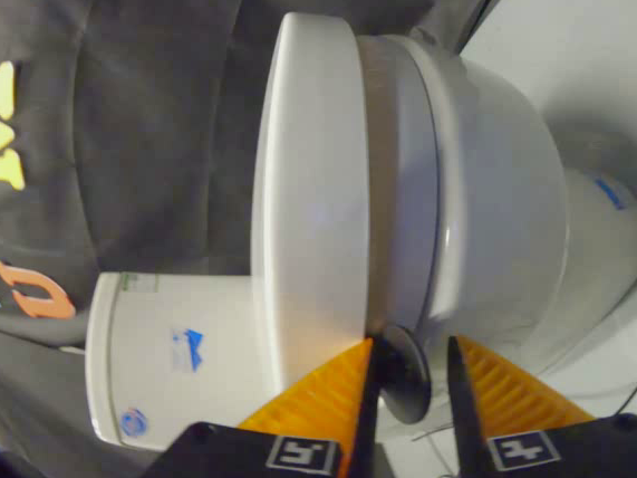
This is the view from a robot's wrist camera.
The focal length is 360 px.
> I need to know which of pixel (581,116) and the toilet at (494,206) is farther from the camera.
pixel (581,116)
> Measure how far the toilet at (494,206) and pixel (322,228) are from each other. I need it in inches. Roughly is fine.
3 inches
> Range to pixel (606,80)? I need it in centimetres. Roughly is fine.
32 centimetres
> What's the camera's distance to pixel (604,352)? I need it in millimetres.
318 millimetres
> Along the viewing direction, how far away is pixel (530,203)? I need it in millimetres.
143 millimetres
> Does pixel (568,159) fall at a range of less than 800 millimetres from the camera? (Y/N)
Y
